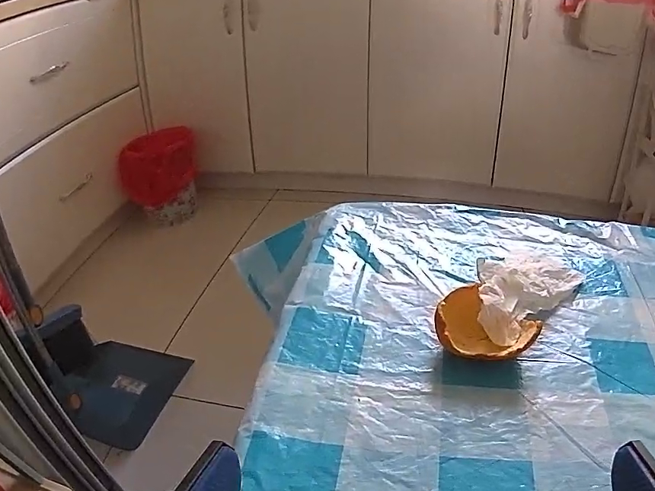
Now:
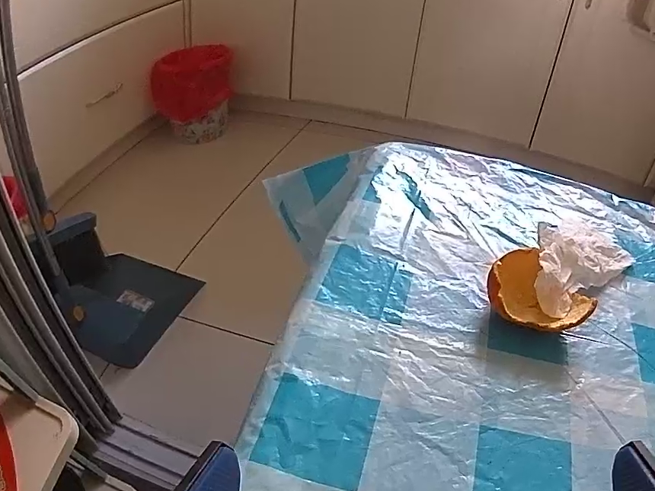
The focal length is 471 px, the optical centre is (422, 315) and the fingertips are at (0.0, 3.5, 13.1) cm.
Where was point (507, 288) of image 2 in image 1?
[454, 326]
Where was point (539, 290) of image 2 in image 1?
[484, 322]
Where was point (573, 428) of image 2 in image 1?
[534, 447]
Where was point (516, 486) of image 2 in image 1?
out of view
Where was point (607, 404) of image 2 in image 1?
[566, 419]
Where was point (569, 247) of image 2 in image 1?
[512, 277]
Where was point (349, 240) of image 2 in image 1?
[305, 303]
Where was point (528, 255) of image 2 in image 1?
[470, 291]
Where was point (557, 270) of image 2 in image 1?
[499, 301]
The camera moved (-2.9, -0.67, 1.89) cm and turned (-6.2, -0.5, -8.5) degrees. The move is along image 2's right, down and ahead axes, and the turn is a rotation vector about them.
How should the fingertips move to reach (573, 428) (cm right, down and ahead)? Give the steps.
In image 1: (534, 447)
Lens distortion: too large to triangulate
Estimated depth ≈ 25.9 cm
Right of the camera ≈ 8.8 cm
Down from the camera ≈ 6.6 cm
From the fingertips = (right, down, depth) − fingertips = (8.8, 6.6, 25.9) − (0.0, 3.5, 13.1) = (8.8, 3.1, 12.8) cm
Between the fingers? no
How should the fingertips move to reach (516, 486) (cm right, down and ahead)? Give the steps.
In image 1: out of view, so can't triangulate
Estimated depth ≈ 23.0 cm
Right of the camera ≈ 4.9 cm
Down from the camera ≈ 8.9 cm
From the fingertips = (right, down, depth) − fingertips = (4.9, 8.9, 23.0) − (0.0, 3.5, 13.1) = (4.9, 5.4, 9.9) cm
Between the fingers? no
